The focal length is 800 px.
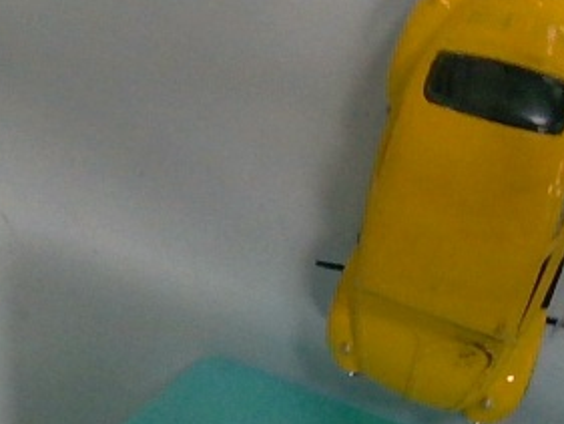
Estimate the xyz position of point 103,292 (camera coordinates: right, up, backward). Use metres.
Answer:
(-0.058, -0.026, -0.256)

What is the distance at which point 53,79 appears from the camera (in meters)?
0.233

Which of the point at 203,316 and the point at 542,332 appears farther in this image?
the point at 203,316

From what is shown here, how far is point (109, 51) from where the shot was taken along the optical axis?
0.223m

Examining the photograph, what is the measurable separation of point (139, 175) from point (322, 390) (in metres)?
0.081

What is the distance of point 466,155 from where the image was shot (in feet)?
0.523

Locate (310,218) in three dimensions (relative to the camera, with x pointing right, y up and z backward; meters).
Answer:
(0.007, -0.001, -0.219)

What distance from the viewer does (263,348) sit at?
0.788 ft

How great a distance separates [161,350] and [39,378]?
5.7cm

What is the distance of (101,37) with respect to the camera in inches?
8.76

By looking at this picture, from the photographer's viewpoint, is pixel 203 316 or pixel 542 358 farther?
pixel 203 316

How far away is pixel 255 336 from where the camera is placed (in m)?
0.240

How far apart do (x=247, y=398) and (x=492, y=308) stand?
0.284 ft

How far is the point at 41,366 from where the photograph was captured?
0.917 feet

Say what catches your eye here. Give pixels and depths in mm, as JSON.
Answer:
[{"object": "toy", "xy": [484, 179], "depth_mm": 159}]

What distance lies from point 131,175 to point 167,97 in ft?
0.094

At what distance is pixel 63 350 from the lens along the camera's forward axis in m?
0.272
